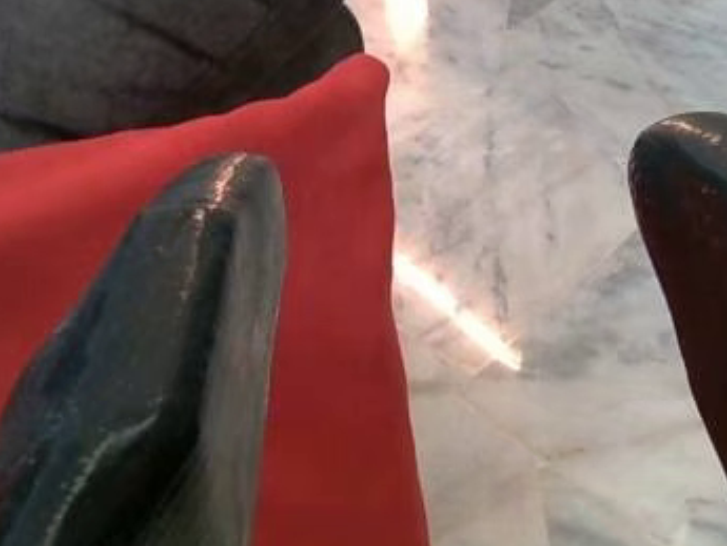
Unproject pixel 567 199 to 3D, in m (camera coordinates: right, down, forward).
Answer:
(0.246, -0.091, 1.025)

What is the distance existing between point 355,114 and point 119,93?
0.10 metres

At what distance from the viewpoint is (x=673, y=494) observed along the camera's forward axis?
756mm

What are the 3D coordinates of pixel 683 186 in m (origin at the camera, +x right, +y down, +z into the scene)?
(0.033, -0.009, 0.087)

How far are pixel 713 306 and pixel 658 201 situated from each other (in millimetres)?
16

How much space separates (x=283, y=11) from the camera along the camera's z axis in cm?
35.5

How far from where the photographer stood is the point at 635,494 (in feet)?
2.49

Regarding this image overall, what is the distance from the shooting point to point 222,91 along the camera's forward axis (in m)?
0.35

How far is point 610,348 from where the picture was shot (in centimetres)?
86.8

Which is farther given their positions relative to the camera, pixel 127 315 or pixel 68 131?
pixel 68 131

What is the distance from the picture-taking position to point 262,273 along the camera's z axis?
0.272 ft

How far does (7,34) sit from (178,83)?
0.219 ft

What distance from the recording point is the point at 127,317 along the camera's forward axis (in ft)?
0.22

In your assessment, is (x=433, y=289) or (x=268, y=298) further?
(x=433, y=289)

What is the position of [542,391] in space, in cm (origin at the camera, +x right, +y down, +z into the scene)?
(17.3, 11.2, 83.9)

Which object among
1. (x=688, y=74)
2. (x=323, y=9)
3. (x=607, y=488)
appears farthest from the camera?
(x=688, y=74)

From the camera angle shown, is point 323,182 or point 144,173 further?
point 323,182

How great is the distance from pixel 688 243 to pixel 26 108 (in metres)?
0.29

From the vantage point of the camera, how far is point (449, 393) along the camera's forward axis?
84.5 centimetres

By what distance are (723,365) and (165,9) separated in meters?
0.29

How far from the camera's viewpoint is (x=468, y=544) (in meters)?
0.74

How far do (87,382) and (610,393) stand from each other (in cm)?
81.7

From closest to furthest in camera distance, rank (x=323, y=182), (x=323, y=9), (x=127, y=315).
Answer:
(x=127, y=315)
(x=323, y=182)
(x=323, y=9)
